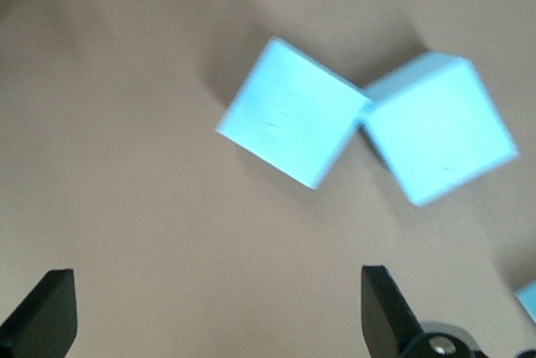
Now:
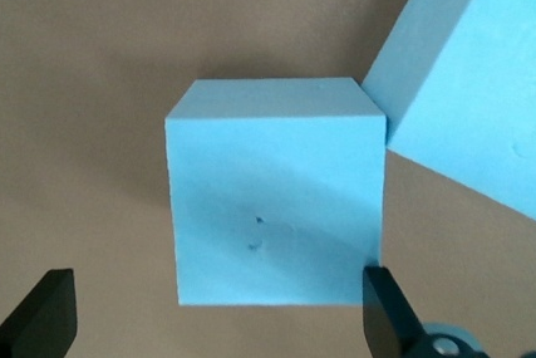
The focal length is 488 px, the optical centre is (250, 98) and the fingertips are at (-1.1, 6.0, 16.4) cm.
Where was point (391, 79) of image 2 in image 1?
[377, 89]
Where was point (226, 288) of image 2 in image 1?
[243, 137]
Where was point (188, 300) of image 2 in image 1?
[220, 131]
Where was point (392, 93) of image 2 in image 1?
[375, 95]
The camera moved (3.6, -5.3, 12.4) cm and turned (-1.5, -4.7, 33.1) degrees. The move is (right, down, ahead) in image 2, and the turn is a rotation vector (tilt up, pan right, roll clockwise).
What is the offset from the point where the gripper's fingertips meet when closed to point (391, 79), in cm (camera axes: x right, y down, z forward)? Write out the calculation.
Match in image 1: (377, 89)
Lens distortion: small
With the camera's turn undone = (377, 89) rotated by (1.5, 4.7, -33.1) degrees = (389, -5)
Disparity in y = -5 − 79 = -84 px
Pixels from centre = -5 − 98 = -103 px
Depth = (focal length × move down − pixels from centre × move ahead) ÷ disparity = (488 × (-5.3) − (-103) × 12.4) ÷ (-84) = (-2586.4 − (-1277.2)) ÷ (-84) = -1309.2 ÷ (-84) = 15.6 cm
Right of the camera = (x − centre x) × depth ÷ focal length = (391 − 250) × 15.6 ÷ 488 = 4.5 cm
Down from the camera = (y − centre y) × depth ÷ focal length = (79 − 98) × 15.6 ÷ 488 = -0.6 cm
From the fingertips = (right, down, depth) − fingertips = (4.5, -0.6, 15.6) − (-1.1, 6.0, 16.4) = (5.6, -6.6, -0.8) cm
Between the fingers? no
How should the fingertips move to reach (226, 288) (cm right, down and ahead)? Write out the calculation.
Match in image 1: (243, 137)
Lens distortion: small
With the camera's turn undone = (243, 137) rotated by (1.5, 4.7, -33.1) degrees = (300, 111)
Disparity in y = 111 − 288 = -177 px
Pixels from centre = 111 − 98 = 13 px
Depth = (focal length × move down − pixels from centre × move ahead) ÷ disparity = (488 × (-5.3) − 13 × 12.4) ÷ (-177) = (-2586.4 − 161.2) ÷ (-177) = -2747.6 ÷ (-177) = 15.5 cm
Right of the camera = (x − centre x) × depth ÷ focal length = (226 − 250) × 15.5 ÷ 488 = -0.8 cm
Down from the camera = (y − centre y) × depth ÷ focal length = (288 − 98) × 15.5 ÷ 488 = 6.0 cm
From the fingertips = (right, down, depth) − fingertips = (-0.8, 6.0, 15.5) − (-1.1, 6.0, 16.4) = (0.3, 0.0, -0.9) cm
Between the fingers? yes
